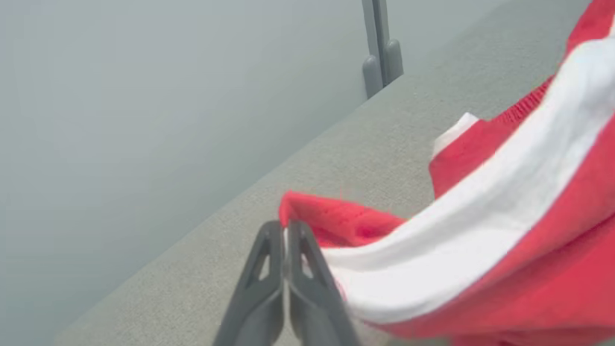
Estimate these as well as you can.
(1) Is the spot at 165,165 further back in the scene than the spot at 5,97?
(A) No
(B) Yes
Solution: (B)
(2) From this vantage point, how far off is the spot at 277,34?
(A) 62.6 centimetres
(B) 105.7 centimetres
Solution: (A)
(3) Work out how far the spot at 5,97 is from the spot at 493,70.
(A) 58.4 centimetres
(B) 18.5 centimetres
(C) 32.8 centimetres
(D) 10.4 centimetres
Solution: (A)
(4) Please tell me the depth of the spot at 493,70 as seen from the camera.
(A) 43.5 centimetres
(B) 87.2 centimetres
Solution: (A)
(5) At what distance from the camera does the spot at 464,92 appear?
(A) 19.1 centimetres
(B) 41.7 centimetres
(C) 8.7 centimetres
Solution: (B)
(6) Let me know the depth of the spot at 18,77.
(A) 23.8 centimetres
(B) 42.4 centimetres
Solution: (B)
(7) Need depth of the spot at 4,57 from the camera.
(A) 84.5 centimetres
(B) 40.7 centimetres
Solution: (B)
(8) Work out how far the spot at 464,92 is from the spot at 277,34.
(A) 34.0 centimetres
(B) 19.6 centimetres
Solution: (A)
